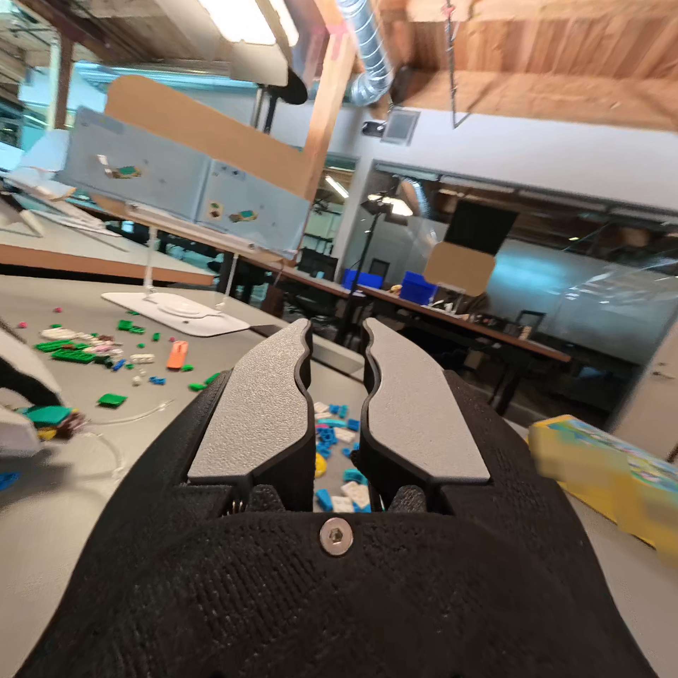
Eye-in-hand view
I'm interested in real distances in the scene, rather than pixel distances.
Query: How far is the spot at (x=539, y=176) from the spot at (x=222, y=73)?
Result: They're about 13.5 feet apart.
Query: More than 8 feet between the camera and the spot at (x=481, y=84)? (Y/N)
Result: Y
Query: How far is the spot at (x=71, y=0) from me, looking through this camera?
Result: 13.1 feet.
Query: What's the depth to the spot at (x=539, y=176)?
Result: Around 10.4 feet.
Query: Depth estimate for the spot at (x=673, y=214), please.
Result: I'd say 9.3 feet.
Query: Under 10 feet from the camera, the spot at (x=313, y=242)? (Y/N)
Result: N
